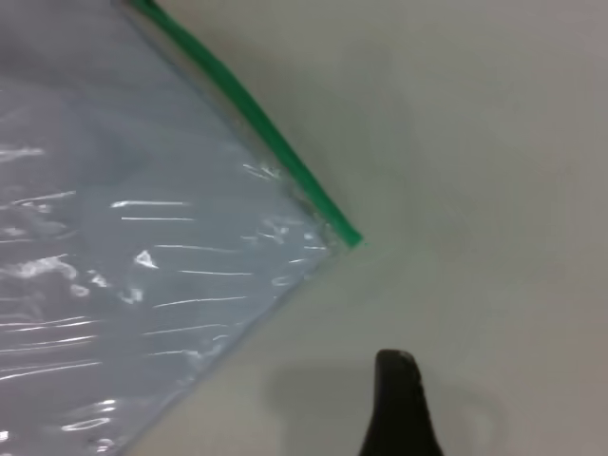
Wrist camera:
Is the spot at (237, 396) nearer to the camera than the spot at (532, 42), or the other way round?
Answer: spot at (237, 396)
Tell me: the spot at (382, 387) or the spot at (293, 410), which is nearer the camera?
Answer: spot at (382, 387)
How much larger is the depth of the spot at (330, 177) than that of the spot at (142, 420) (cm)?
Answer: 5.3
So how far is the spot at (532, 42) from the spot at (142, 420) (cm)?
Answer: 35.6
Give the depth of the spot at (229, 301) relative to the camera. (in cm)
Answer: 33.4
